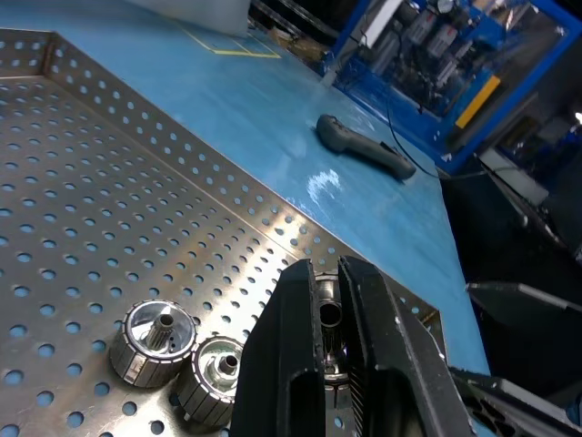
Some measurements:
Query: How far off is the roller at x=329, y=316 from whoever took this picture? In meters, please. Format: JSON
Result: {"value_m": 0.091}
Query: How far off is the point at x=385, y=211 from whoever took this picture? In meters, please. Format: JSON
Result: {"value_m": 0.603}
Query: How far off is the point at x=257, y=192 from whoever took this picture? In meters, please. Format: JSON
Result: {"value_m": 0.312}
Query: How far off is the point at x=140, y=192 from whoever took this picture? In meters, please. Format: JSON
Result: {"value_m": 0.270}
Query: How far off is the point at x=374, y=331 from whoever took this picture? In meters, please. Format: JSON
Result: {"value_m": 0.068}
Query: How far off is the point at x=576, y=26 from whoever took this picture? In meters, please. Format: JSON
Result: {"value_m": 0.971}
